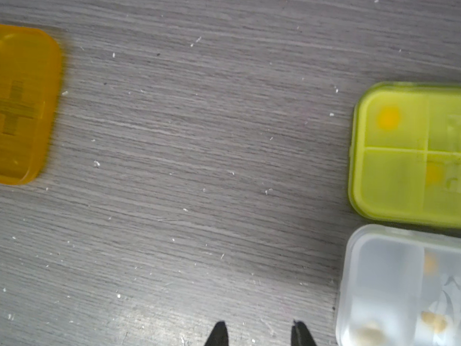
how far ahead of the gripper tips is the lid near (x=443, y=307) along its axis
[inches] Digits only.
1.0
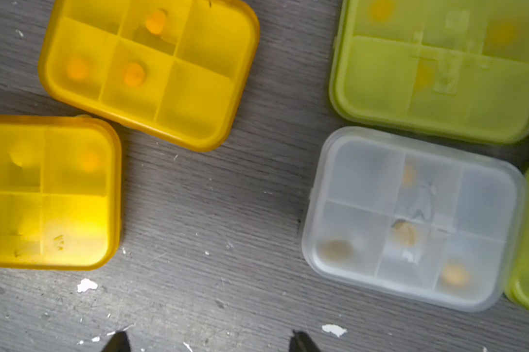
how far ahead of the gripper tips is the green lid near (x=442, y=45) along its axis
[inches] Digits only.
3.6
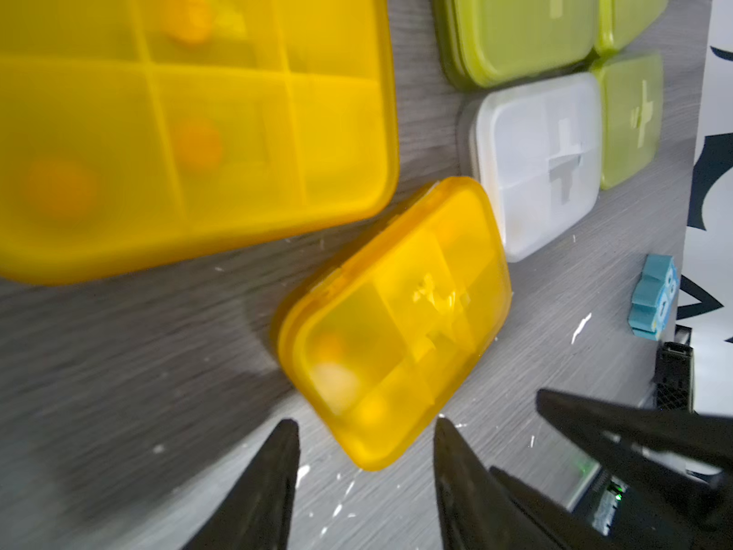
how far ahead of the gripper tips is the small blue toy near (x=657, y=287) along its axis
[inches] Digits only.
7.4
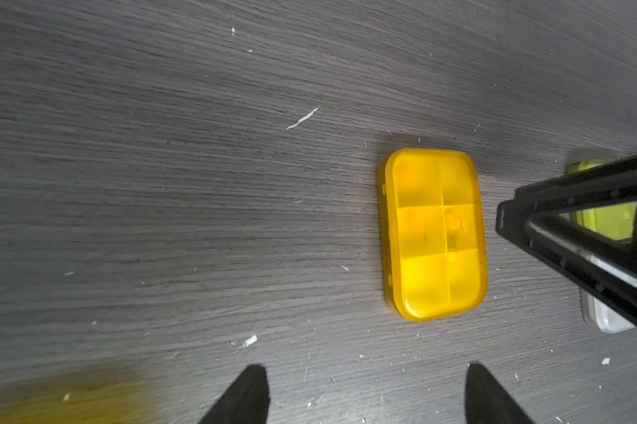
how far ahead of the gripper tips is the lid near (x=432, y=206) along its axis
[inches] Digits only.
4.6
